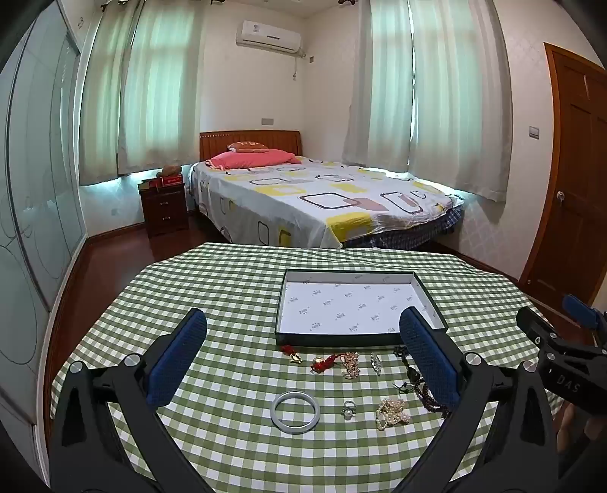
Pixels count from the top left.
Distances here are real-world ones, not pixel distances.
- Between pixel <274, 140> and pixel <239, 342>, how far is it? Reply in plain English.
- 2.73 meters
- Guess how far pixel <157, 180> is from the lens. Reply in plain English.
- It's about 1.77 meters away.
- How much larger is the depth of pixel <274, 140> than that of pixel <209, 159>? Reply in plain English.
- About 0.44 meters.
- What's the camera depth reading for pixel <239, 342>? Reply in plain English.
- Pixel <239, 342> sits about 0.37 meters away.
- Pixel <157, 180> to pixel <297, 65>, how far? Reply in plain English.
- They're about 2.29 meters apart.
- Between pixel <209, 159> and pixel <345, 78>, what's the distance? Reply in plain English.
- approx 1.73 meters
